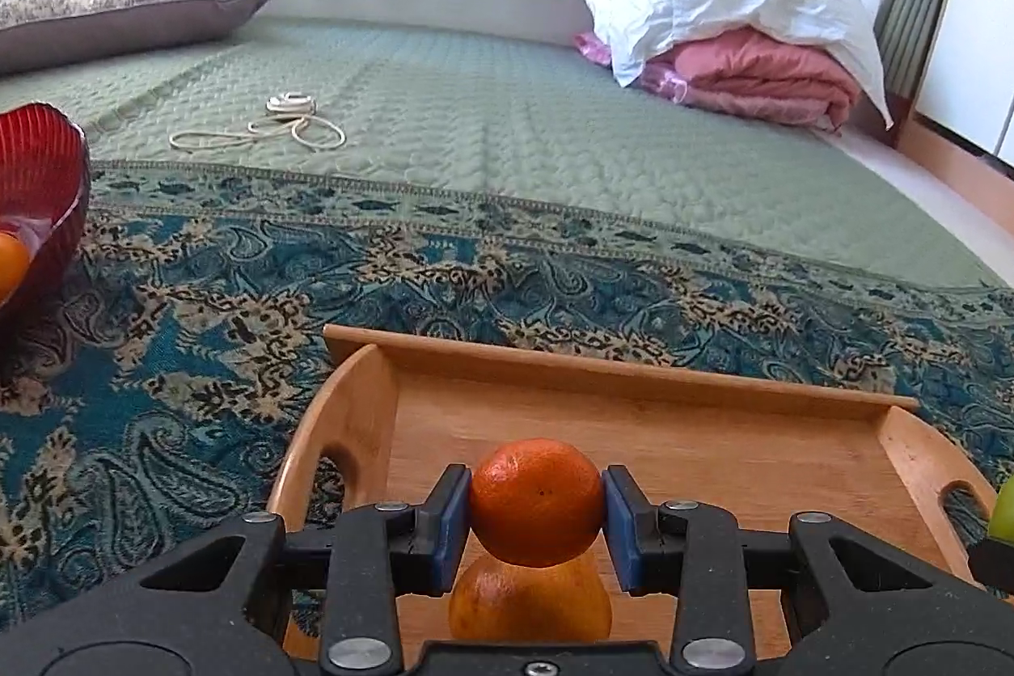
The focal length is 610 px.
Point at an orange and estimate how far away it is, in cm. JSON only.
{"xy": [536, 503], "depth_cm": 12.7}
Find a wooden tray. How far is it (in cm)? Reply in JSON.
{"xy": [406, 404], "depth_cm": 28.8}
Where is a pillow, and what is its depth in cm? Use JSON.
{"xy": [82, 18], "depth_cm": 74.9}
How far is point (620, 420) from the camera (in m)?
0.310
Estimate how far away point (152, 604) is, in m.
0.061
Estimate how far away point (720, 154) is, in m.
0.882
